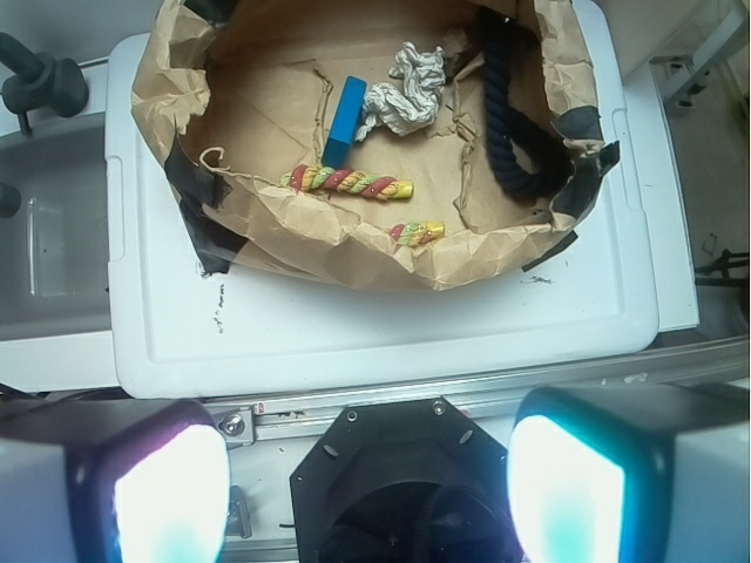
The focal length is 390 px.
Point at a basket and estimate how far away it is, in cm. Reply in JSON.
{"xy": [387, 251], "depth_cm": 17.7}
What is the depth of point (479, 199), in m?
0.28
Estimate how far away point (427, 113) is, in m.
0.26
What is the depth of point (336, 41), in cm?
28.0
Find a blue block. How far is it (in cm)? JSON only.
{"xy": [346, 121], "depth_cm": 25.3}
